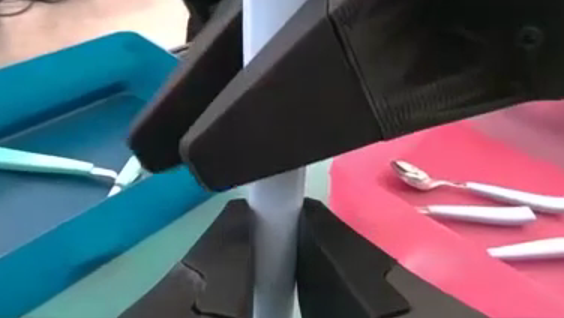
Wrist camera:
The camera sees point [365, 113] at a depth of 3.7 inches.
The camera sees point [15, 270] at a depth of 10.2 inches.
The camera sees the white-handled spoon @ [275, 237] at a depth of 3.8 inches.
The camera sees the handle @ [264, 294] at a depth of 3.9 inches.
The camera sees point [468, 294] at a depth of 12.9 inches.
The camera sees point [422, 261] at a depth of 13.4 inches.
